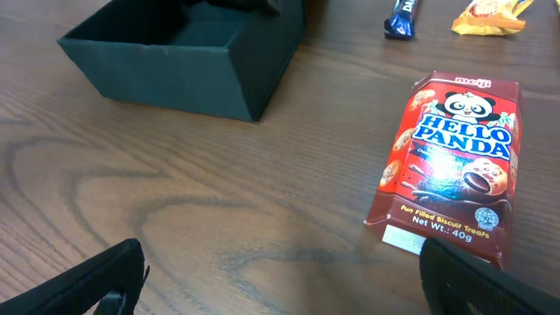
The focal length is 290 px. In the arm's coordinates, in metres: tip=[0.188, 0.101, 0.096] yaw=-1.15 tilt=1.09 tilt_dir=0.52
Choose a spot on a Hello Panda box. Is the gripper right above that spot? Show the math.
Hello Panda box: at (446, 189)
Spot straight below the gripper: (306, 312)
Offset right in the image ≈ 0.091 m
Offset up in the image ≈ 0.058 m
Image right, in the arm's axes = (cos(yaw), sin(yaw)) = (cos(-1.15), sin(-1.15)) = (0.408, -0.913)
Image up, in the arm's axes = (-sin(yaw), cos(yaw)) = (0.913, 0.408)
Move = offset right · image right + offset up · image up = 0.091 · (0.408, -0.913) + 0.058 · (0.913, 0.408) = (0.090, -0.059) m
New position = tip + move = (0.188, 0.101) + (0.090, -0.059) = (0.278, 0.042) m
Distance to move = √(0.090² + (-0.059)²) = 0.108 m
Lined up (within 0.02 m)? 0.108 ≥ 0.02, so no
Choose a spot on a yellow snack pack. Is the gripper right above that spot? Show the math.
Yellow snack pack: at (488, 17)
Spot straight below the gripper: (306, 312)
Offset right in the image ≈ 0.204 m
Offset up in the image ≈ 0.262 m
Image right, in the arm's axes = (cos(yaw), sin(yaw)) = (cos(-1.15), sin(-1.15)) = (0.408, -0.913)
Image up, in the arm's axes = (-sin(yaw), cos(yaw)) = (0.913, 0.408)
Move = offset right · image right + offset up · image up = 0.204 · (0.408, -0.913) + 0.262 · (0.913, 0.408) = (0.322, -0.079) m
New position = tip + move = (0.188, 0.101) + (0.322, -0.079) = (0.510, 0.022) m
Distance to move = √(0.322² + (-0.079)²) = 0.332 m
Lined up (within 0.02 m)? 0.332 ≥ 0.02, so no
